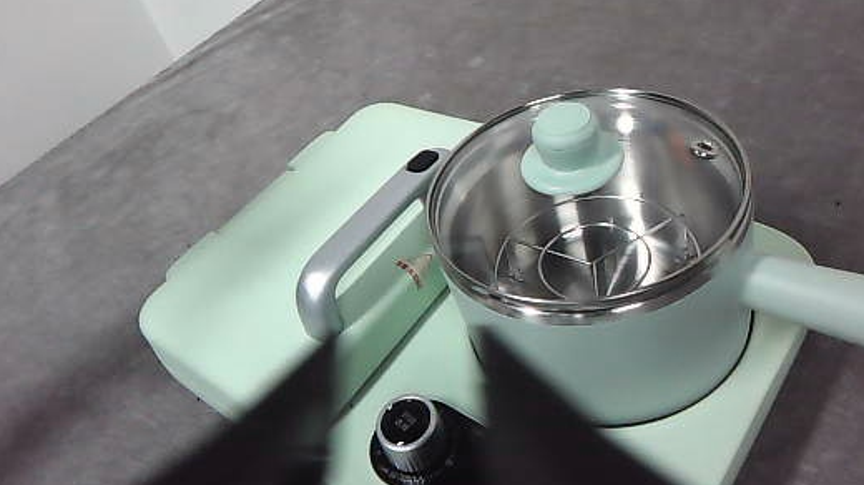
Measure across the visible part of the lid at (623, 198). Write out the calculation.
True span ≈ 15.1 cm
Edges: (433, 237), (748, 174)
Apparent span = √((748 − 433)² + (237 − 174)²) = 321 px
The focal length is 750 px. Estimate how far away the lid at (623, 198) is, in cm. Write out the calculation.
Depth = focal length × true span ÷ apparent span = 750 × 15.1 ÷ 321 = 35.3 cm
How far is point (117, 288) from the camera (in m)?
0.666
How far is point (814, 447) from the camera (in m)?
0.386
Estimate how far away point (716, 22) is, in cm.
70.0
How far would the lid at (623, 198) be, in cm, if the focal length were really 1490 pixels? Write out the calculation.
Depth = focal length × true span ÷ apparent span = 1490 × 15.1 ÷ 321 = 70.1 cm
